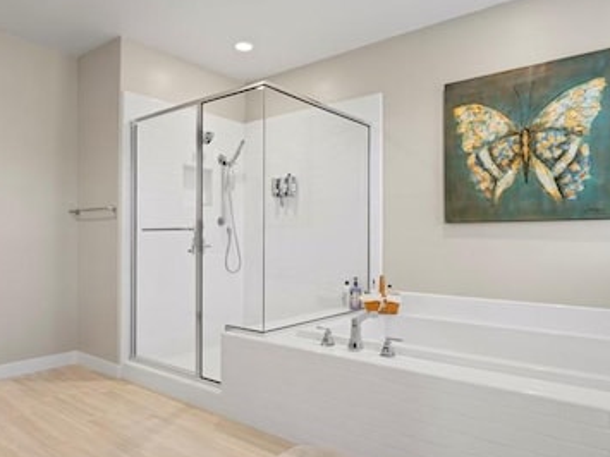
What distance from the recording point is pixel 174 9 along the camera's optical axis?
2.93 m

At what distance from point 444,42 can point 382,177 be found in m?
1.00

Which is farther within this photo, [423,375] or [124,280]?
[124,280]

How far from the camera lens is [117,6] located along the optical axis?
284cm

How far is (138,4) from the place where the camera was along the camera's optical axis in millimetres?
2840

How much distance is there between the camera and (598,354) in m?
2.44

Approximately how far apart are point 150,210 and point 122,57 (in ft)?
3.79

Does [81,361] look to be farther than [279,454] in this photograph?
Yes

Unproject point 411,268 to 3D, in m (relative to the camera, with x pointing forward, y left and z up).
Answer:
(3.24, -0.75, -0.29)

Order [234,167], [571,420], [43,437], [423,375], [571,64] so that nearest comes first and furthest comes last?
[571,420], [423,375], [43,437], [571,64], [234,167]

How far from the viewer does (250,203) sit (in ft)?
10.3

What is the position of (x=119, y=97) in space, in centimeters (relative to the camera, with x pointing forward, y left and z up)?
(329, 140, 98)

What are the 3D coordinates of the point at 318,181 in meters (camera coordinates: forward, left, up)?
(3.29, -0.09, 0.34)

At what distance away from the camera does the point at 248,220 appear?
124 inches

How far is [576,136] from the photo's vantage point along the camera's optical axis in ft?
8.57

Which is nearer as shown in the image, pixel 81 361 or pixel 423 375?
pixel 423 375

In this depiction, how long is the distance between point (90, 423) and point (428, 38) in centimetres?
327

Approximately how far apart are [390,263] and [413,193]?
538 millimetres

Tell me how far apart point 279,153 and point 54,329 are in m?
2.28

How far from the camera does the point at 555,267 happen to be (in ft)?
8.81

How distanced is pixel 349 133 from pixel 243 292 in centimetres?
149

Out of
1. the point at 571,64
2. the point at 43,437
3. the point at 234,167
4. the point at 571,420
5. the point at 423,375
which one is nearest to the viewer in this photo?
the point at 571,420

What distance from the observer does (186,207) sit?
3270 millimetres
